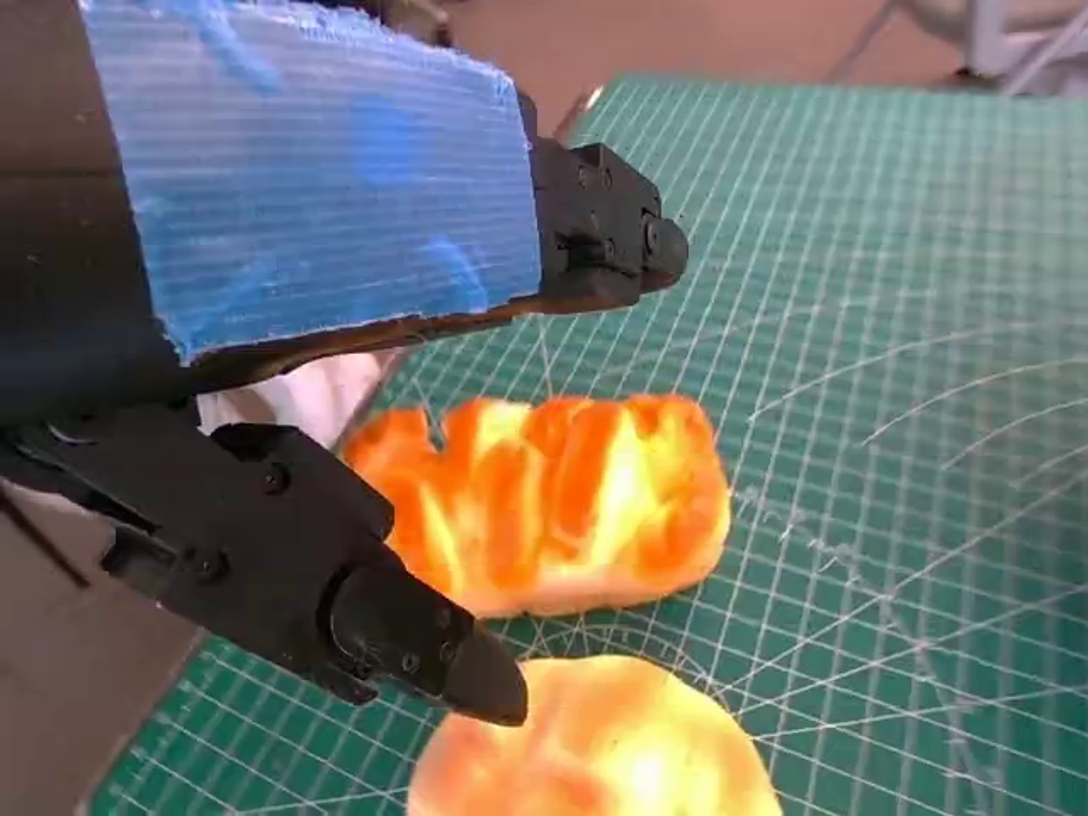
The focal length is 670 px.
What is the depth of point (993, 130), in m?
0.308
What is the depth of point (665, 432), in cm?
18.2
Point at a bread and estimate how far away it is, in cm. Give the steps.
Location: (565, 505)
Edges: (534, 408), (543, 613)
Apparent size = sqrt((543 - 534)^2 + (613 - 408)^2) = 205 px
Actual size ≈ 5.6 cm
Depth = focal length * actual size / apparent size = 670 * 5.6 / 205 = 18.3 cm
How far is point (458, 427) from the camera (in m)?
0.189
